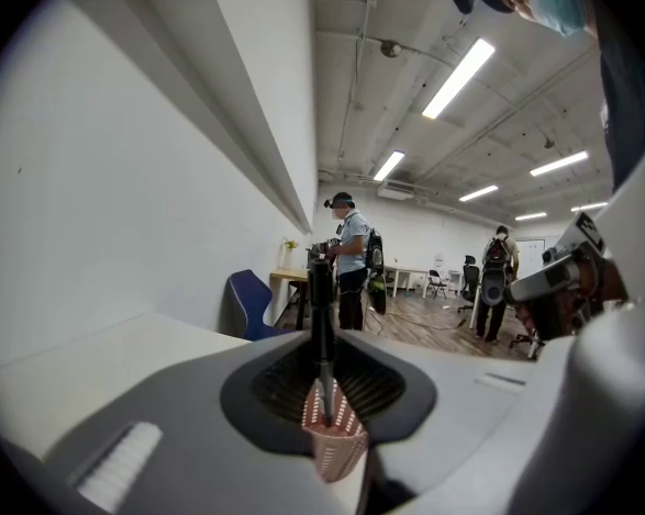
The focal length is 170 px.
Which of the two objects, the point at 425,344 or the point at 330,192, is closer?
the point at 425,344

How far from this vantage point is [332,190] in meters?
4.370

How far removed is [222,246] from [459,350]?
2.551 meters

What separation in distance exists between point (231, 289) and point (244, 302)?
92 millimetres

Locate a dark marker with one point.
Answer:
(321, 303)

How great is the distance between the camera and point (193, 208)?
1.467 feet

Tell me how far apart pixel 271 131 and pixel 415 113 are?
2737mm

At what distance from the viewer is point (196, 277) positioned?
1.644 ft

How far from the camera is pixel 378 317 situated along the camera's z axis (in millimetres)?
2503

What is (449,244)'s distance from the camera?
14.514ft

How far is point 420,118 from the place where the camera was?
196.1 cm

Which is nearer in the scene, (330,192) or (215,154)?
(215,154)

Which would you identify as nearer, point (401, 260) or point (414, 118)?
point (414, 118)

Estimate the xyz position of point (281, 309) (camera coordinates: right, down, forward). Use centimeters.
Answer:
(-51.4, 66.1, 202.5)

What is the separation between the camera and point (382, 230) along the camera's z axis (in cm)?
441.1

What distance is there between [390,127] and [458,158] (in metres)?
1.823

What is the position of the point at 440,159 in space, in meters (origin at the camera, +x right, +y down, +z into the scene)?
(2.620, -2.139, 2.890)

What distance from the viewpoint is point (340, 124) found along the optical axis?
2283 mm
